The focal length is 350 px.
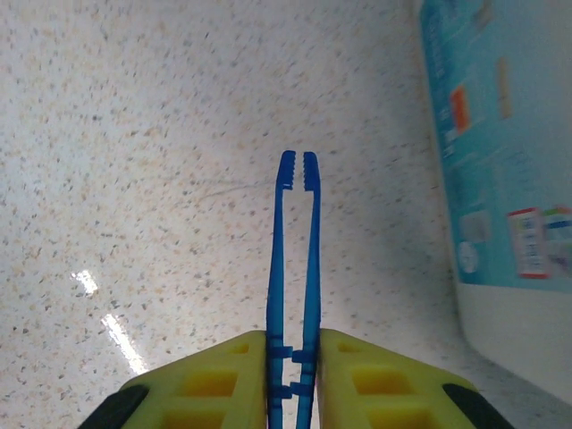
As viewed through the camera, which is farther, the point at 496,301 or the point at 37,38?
the point at 37,38

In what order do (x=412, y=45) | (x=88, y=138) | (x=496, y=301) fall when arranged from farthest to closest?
1. (x=412, y=45)
2. (x=88, y=138)
3. (x=496, y=301)

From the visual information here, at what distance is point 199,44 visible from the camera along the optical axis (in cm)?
24.0

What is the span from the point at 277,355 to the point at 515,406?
21.8cm

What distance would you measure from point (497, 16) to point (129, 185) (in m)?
0.22

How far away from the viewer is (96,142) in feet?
0.74

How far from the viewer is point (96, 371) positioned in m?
0.20

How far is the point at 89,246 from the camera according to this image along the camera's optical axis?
215 millimetres

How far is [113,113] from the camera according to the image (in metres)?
0.23

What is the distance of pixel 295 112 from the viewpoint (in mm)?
237

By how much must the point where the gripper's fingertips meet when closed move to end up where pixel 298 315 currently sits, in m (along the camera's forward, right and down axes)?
(0.125, 0.006, 0.026)

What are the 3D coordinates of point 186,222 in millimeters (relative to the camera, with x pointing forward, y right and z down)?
(222, -64, 3)

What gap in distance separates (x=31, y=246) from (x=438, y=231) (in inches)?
10.17

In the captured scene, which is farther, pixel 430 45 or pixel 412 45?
pixel 412 45

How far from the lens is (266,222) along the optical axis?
0.23 m

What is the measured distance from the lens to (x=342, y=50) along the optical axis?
24.6 centimetres

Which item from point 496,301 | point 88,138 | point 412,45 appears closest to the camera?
point 496,301

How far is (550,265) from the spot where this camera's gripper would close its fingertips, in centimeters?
11.1

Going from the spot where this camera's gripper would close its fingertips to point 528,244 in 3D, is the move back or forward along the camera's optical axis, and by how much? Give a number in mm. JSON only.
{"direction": "forward", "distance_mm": 53}

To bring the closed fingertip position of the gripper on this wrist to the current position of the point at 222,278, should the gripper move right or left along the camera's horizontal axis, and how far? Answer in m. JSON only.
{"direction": "left", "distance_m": 0.041}

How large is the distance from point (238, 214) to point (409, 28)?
0.18 metres

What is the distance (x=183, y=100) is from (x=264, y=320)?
15.3cm

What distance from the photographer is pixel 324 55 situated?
245 millimetres

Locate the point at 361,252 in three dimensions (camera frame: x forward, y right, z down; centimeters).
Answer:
(22.6, 4.8, 2.2)

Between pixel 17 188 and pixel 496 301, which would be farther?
pixel 17 188

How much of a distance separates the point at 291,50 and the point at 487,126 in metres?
0.14

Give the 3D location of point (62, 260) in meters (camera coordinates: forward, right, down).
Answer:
(0.213, -0.138, 0.026)
